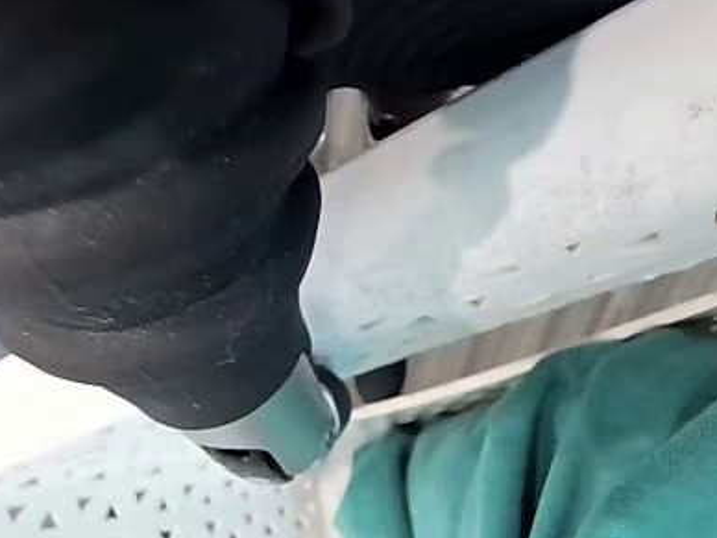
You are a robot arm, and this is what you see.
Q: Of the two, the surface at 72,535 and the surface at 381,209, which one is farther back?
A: surface at 72,535
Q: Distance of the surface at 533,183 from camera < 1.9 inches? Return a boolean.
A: false
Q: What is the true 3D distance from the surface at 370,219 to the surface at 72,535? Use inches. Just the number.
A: 5.4
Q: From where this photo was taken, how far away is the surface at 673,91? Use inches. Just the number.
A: 3.1
